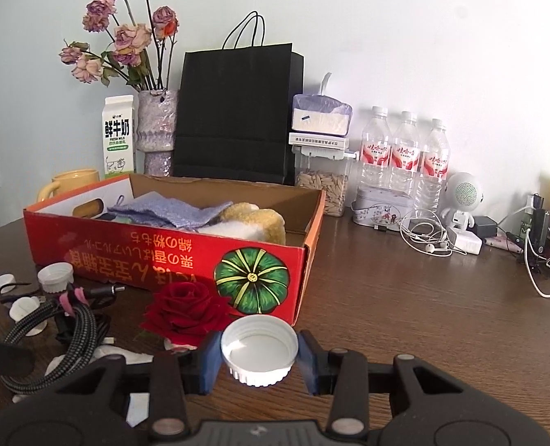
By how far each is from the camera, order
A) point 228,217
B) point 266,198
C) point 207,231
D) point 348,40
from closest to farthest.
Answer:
1. point 207,231
2. point 228,217
3. point 266,198
4. point 348,40

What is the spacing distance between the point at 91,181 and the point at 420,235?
1.885 ft

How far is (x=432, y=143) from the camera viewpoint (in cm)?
54.9

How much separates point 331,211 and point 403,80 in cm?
33.2

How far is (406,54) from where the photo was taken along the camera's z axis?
53.8 centimetres

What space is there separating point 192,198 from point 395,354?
368 millimetres

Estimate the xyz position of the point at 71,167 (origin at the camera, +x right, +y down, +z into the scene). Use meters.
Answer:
(-0.720, -0.224, 0.906)

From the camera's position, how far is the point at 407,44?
531 millimetres

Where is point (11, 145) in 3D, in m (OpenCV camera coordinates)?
(-1.228, -0.429, 1.010)

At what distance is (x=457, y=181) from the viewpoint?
53.0cm

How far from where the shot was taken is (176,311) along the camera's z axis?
181 mm

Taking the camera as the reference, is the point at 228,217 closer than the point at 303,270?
No

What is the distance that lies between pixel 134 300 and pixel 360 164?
49.1 cm

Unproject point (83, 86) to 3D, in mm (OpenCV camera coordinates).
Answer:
(-624, -484, 801)

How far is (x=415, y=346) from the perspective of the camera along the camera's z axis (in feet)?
0.727

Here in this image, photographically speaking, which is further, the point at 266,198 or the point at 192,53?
the point at 192,53

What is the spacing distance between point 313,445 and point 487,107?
2.361 feet

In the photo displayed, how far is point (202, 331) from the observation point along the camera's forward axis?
0.175 m

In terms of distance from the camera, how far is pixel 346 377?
7.5 centimetres

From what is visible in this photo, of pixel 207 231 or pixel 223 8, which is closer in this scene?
pixel 207 231

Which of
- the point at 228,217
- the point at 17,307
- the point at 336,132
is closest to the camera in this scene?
the point at 17,307

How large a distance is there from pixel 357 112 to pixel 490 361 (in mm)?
540

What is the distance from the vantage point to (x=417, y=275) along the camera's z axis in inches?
13.96
